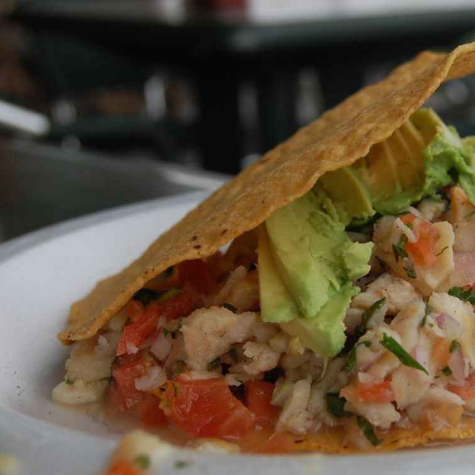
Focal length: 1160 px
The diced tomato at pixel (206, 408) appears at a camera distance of 30.6 cm.
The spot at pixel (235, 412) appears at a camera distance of 30.5 cm.
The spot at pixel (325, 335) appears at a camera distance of 29.7 cm.
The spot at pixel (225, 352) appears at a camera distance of 31.6 cm.
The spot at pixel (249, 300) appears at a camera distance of 32.1 cm.
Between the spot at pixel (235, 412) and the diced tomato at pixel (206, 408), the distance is 0.8 cm.
